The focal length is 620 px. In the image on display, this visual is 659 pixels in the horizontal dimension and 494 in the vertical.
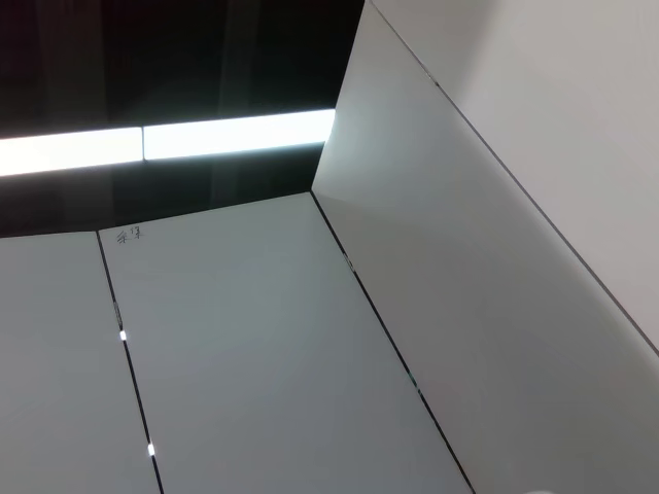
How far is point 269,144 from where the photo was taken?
3.010 meters

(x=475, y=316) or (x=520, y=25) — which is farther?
(x=475, y=316)

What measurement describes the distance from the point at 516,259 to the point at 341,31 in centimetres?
257.8

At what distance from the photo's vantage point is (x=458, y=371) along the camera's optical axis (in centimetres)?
87.5

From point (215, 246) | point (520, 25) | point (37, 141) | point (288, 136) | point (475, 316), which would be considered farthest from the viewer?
point (288, 136)

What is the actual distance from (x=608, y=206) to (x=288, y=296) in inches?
22.29

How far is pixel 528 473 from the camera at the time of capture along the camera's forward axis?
0.776 meters

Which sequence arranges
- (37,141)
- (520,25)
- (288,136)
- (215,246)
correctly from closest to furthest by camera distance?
(520,25)
(215,246)
(37,141)
(288,136)

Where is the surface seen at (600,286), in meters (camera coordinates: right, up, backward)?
(0.267, -0.038, -0.635)

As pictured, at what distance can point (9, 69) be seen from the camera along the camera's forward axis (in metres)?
2.689

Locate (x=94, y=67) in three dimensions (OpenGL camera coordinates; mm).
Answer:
(-1071, 803, -2783)

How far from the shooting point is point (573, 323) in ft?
2.211

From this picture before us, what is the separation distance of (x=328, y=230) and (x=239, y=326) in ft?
0.887

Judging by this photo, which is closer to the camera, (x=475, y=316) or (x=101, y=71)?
(x=475, y=316)

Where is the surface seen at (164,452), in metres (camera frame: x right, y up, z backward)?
(-0.231, -0.273, -0.842)

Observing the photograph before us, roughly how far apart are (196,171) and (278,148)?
45.4 centimetres

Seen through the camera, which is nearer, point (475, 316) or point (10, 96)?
point (475, 316)

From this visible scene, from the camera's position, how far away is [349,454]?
0.889 meters

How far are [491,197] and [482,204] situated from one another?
2.1 centimetres

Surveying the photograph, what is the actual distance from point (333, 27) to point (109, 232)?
2.265m

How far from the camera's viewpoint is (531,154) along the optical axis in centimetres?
68.9

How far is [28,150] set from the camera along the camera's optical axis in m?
2.586

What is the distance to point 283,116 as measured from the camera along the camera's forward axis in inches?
115.49
